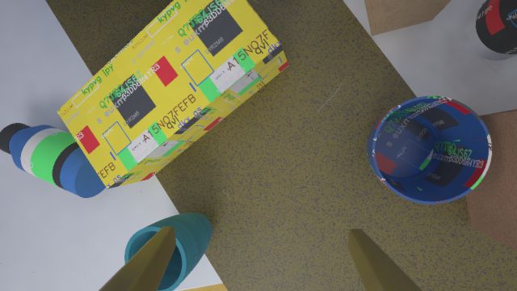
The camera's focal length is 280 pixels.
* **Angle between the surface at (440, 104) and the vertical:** 3°
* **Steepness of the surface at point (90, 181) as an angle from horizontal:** 90°
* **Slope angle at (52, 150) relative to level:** 29°
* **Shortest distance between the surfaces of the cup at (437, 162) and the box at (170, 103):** 7.9 centimeters
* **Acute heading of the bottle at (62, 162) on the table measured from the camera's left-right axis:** 19°
